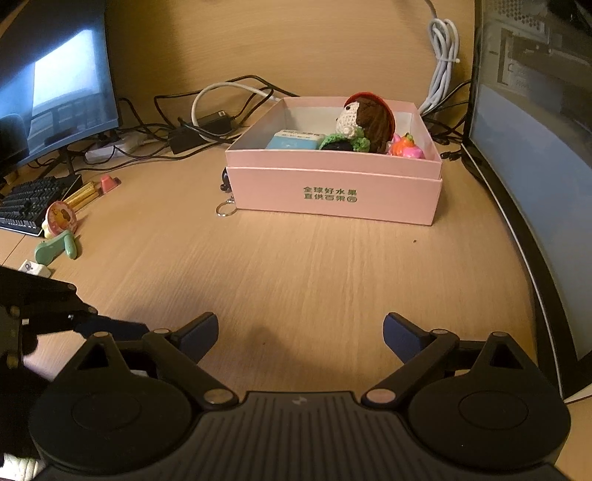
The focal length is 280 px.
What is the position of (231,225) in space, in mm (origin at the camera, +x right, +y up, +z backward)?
(-68, 27, -267)

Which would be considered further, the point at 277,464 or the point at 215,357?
the point at 215,357

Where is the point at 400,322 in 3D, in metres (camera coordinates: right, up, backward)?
(0.044, -0.031, -0.114)

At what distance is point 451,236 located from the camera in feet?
0.755

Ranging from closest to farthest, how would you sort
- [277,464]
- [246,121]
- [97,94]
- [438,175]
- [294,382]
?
[277,464]
[294,382]
[438,175]
[97,94]
[246,121]

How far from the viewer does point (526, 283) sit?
0.597 feet

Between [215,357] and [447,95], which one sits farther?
[447,95]

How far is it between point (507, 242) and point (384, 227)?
0.131 metres

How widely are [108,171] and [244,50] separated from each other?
0.345 meters

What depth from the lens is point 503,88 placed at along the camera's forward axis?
0.228 m

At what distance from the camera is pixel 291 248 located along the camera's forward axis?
237 mm

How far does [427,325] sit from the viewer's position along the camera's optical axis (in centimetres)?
17.3

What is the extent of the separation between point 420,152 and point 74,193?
19.73 inches

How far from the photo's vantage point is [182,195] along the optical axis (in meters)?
0.319

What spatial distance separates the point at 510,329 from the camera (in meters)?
0.158

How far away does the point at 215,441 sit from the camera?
41 mm

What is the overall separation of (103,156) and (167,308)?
20.01 inches

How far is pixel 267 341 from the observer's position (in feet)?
0.584

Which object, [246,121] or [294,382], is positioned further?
[246,121]

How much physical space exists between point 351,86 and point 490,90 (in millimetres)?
221

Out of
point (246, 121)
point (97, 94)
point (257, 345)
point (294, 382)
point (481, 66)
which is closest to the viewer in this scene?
point (294, 382)

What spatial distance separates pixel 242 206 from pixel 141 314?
14.6cm

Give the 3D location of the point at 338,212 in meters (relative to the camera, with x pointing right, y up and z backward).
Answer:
(0.036, 0.038, -0.255)
